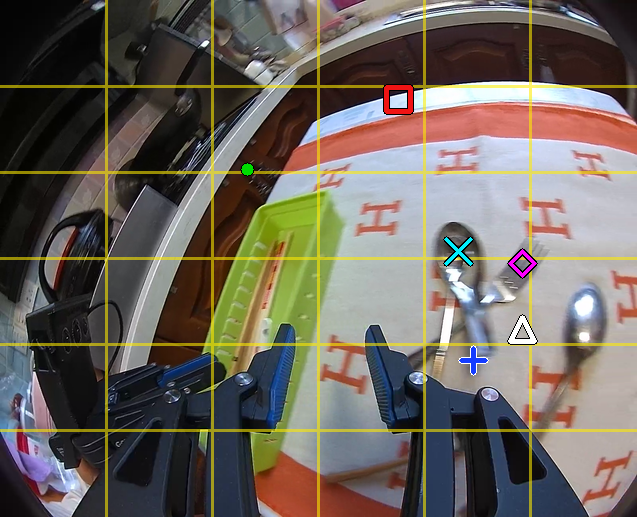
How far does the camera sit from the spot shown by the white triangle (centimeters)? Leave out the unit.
14
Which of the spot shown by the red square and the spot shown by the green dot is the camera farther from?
spot shown by the green dot
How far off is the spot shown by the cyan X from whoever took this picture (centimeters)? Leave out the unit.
18
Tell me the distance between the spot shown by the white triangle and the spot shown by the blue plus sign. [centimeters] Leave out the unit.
4
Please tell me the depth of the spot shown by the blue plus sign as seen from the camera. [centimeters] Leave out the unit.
15
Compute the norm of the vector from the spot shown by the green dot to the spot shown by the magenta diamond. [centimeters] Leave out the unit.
54
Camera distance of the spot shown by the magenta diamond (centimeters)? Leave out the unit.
15
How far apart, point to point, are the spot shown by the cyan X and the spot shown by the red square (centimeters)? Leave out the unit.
35
